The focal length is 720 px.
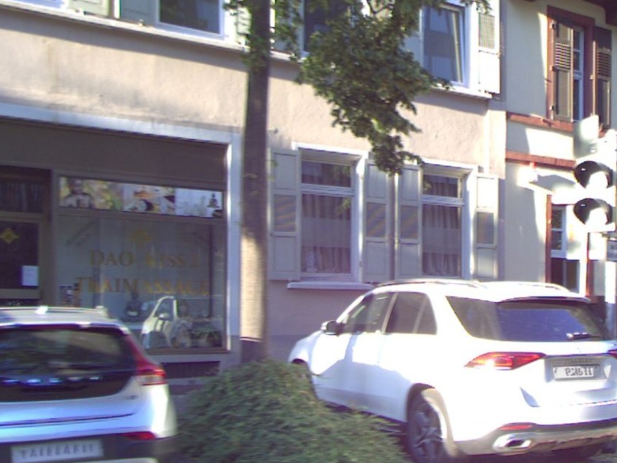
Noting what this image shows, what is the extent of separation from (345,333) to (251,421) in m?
2.06

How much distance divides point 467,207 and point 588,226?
7121 mm

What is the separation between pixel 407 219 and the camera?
13773mm

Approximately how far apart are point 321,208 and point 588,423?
8292 mm

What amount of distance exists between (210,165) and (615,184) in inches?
272

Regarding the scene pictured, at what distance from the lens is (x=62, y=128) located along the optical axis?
452 inches

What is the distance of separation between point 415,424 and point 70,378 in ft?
10.5

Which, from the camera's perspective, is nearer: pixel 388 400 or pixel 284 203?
pixel 388 400

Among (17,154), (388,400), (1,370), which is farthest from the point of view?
(17,154)

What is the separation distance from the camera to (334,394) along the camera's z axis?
822cm

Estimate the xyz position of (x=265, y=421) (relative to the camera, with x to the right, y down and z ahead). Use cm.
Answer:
(-38, 162, 631)

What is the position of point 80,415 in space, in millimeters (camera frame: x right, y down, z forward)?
(-1474, 1157, 4762)

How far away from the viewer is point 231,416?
6507mm

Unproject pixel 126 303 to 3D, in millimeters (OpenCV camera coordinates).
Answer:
(-2924, 1152, 11994)

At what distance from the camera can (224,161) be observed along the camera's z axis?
1245cm

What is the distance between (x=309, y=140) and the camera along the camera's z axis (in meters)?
13.1

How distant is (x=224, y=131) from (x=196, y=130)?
0.49m

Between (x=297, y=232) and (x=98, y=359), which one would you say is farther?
(x=297, y=232)

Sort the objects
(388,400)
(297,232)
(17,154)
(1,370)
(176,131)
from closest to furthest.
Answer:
1. (1,370)
2. (388,400)
3. (17,154)
4. (176,131)
5. (297,232)

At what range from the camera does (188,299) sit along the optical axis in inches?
506

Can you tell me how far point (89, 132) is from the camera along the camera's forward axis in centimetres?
1163

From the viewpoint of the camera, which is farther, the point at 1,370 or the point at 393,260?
the point at 393,260

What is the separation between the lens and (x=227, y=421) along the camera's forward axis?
21.3 ft
